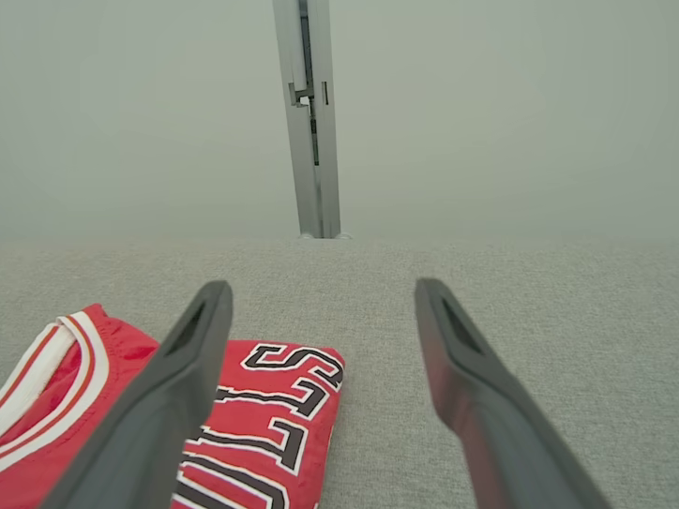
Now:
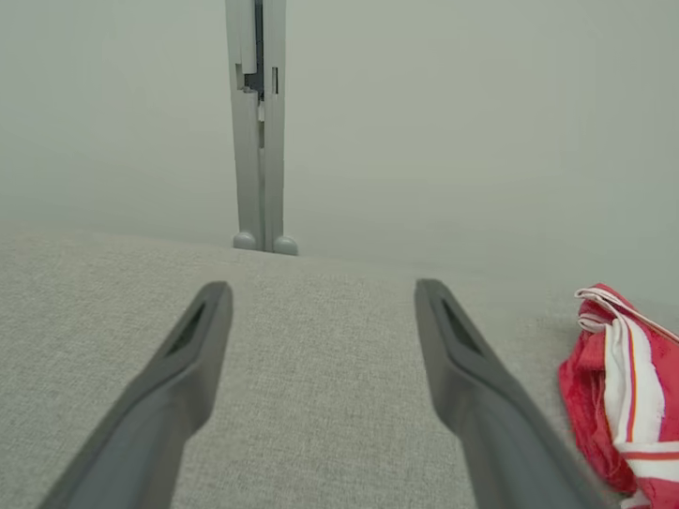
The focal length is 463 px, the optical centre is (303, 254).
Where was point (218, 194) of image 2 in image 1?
[278, 201]
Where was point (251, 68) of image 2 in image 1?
[302, 85]
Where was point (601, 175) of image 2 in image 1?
[633, 142]
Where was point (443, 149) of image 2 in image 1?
[483, 135]
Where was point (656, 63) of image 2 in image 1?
[671, 34]
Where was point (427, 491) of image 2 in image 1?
[536, 383]
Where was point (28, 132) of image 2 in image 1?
[104, 164]
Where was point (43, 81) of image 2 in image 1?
[116, 117]
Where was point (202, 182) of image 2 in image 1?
[263, 191]
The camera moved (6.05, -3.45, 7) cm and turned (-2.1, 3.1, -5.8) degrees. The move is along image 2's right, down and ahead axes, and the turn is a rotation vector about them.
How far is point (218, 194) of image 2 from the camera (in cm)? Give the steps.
Same point in image 1: (278, 201)
Lens distortion: small
Without the rotation = (278, 201) rotated by (2.1, -3.1, 5.8) degrees = (259, 180)
Disparity in x = 259 - 218 = 41 px
Pixels from centre = 259 - 303 = -44 px
Depth = (focal length * move right - pixels from centre * move ahead) / disparity = (463 * 6.05 - (-44) * 7) / 41 = (2801.15 - (-308)) / 41 = 3109.15 / 41 = 75.8 cm
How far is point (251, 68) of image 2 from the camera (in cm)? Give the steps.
Same point in image 1: (302, 85)
Lens distortion: small
Without the rotation = (302, 85) rotated by (2.1, -3.1, 5.8) degrees = (295, 65)
Disparity in x = 295 - 251 = 44 px
Pixels from centre = 295 - 303 = -8 px
Depth = (focal length * move right - pixels from centre * move ahead) / disparity = (463 * 6.05 - (-8) * 7) / 44 = (2801.15 - (-56)) / 44 = 2857.15 / 44 = 64.9 cm
